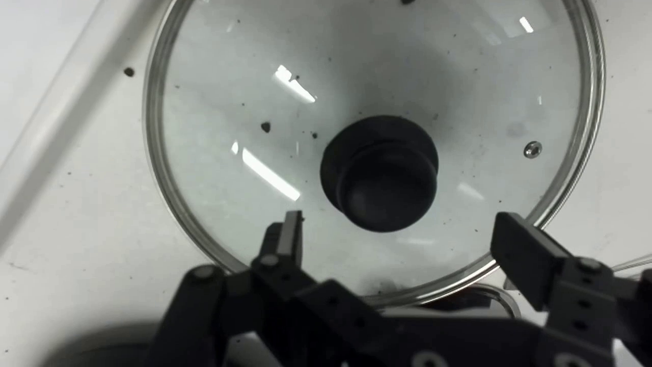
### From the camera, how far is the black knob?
171 millimetres

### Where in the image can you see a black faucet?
no black faucet in view

